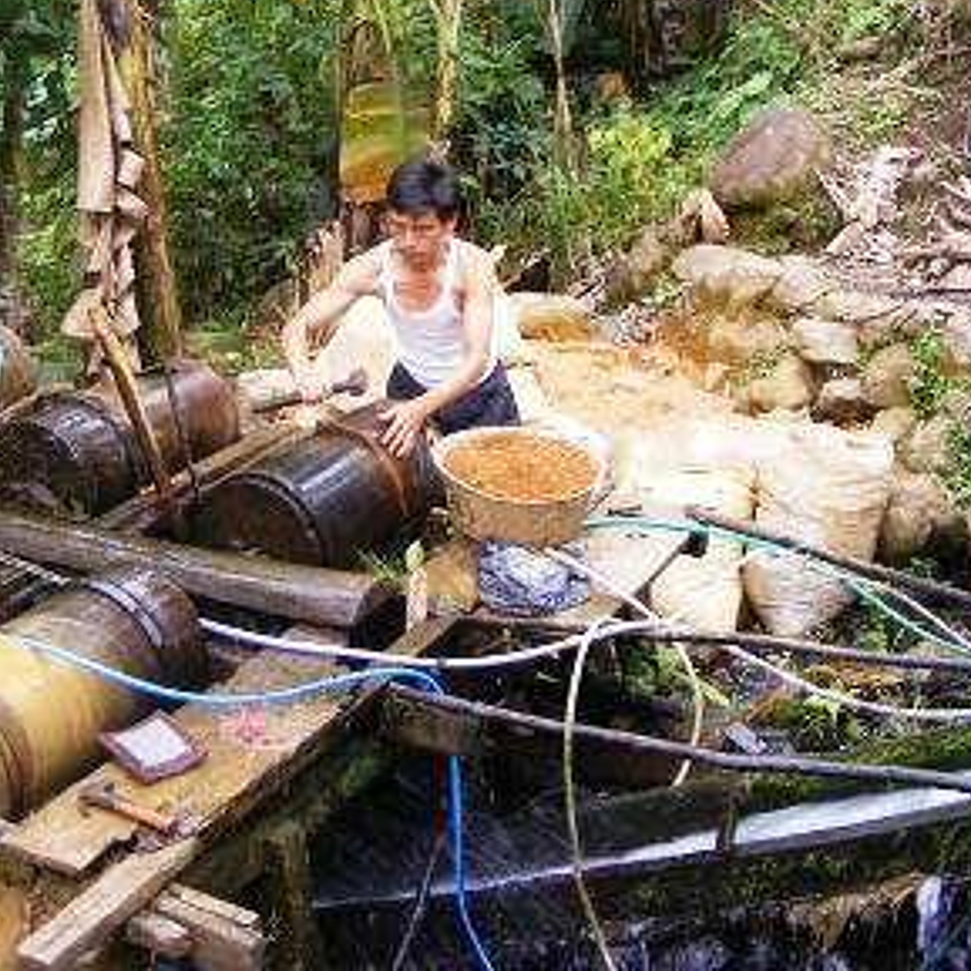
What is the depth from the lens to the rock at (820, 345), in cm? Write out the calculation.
Edges: (789, 339), (859, 344)
Actual size across the view ~ 33.1 cm
Size in pixels = sqrt((859 - 789)**2 + (344 - 339)**2) = 70 px
Focal length ~ 1480 px
Distance from the camera = focal length * actual size / size in pixels = 1480 * 33.1 / 70 = 699.8 cm
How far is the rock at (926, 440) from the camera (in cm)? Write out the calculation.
Edges: (939, 414), (939, 473)
Actual size across the view ~ 25.3 cm
Size in pixels = 473 - 414 = 59 px
Distance from the camera = focal length * actual size / size in pixels = 1480 * 25.3 / 59 = 634.6 cm
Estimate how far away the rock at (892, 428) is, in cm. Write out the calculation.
Edges: (910, 406), (887, 440)
Actual size across the view ~ 18.0 cm
Size in pixels = sqrt((910 - 887)**2 + (440 - 406)**2) = 41 px
Distance from the camera = focal length * actual size / size in pixels = 1480 * 18.0 / 41 = 649.8 cm
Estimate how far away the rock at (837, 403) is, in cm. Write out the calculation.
Edges: (810, 408), (872, 408)
Actual size across the view ~ 29.0 cm
Size in pixels = 872 - 810 = 62 px
Distance from the camera = focal length * actual size / size in pixels = 1480 * 29.0 / 62 = 692.3 cm
